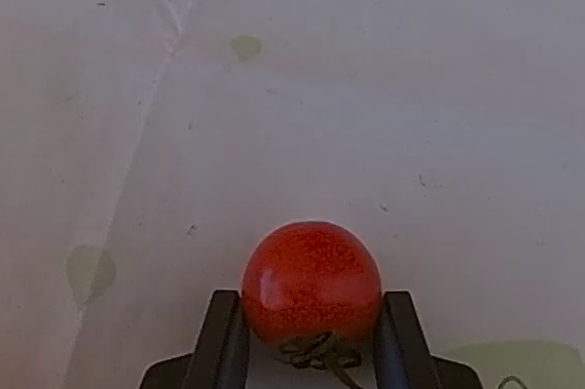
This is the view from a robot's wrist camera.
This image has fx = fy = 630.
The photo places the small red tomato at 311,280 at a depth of 4.3 inches.
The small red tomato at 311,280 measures 1.0 inches across.
